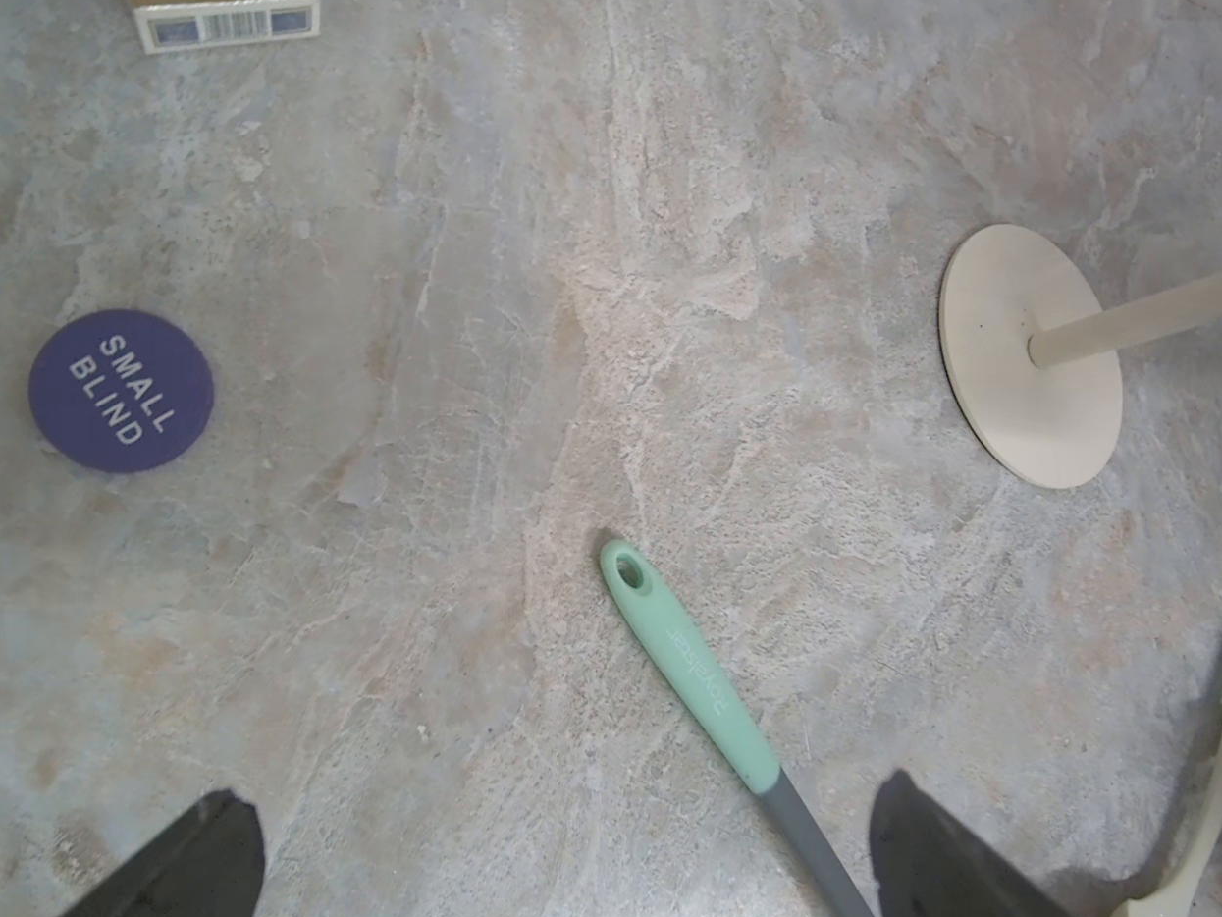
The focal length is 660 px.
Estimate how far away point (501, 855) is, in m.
0.216
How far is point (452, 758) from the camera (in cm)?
21.6
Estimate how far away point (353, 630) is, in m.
0.212
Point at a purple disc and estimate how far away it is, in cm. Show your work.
Location: (121, 389)
Edges: (121, 309), (121, 472)
Size in pixels = 472 - 309 = 163 px
Real size: about 4.7 cm
Distance from the camera = focal length * real size / size in pixels = 660 * 4.7 / 163 = 19.0 cm
